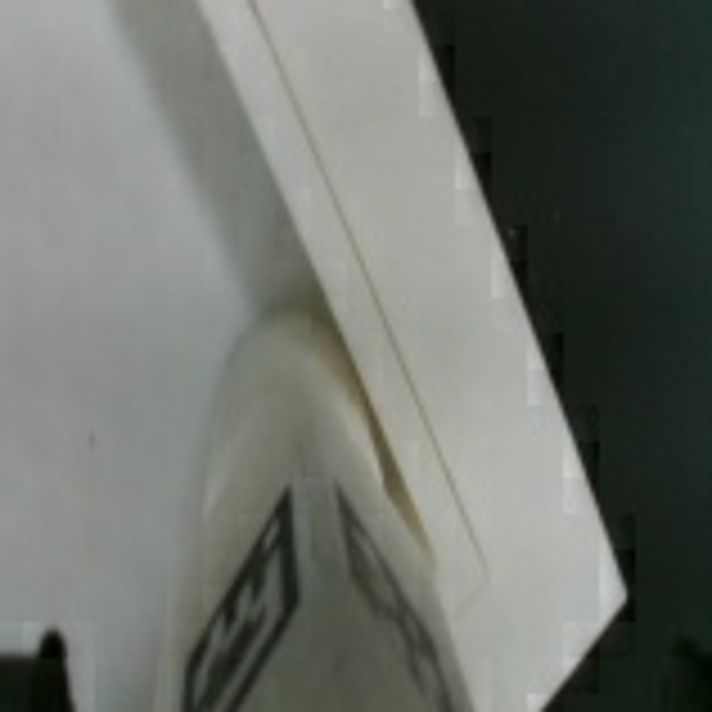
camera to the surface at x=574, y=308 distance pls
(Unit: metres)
0.162
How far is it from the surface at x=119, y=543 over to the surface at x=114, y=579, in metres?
0.005
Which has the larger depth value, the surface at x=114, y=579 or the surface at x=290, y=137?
surface at x=114, y=579
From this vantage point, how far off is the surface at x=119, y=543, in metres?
0.153
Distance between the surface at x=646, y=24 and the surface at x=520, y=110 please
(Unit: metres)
0.028
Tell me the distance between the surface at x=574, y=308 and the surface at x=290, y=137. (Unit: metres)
0.076
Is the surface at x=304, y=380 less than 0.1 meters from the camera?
No
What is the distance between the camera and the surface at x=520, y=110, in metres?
0.152
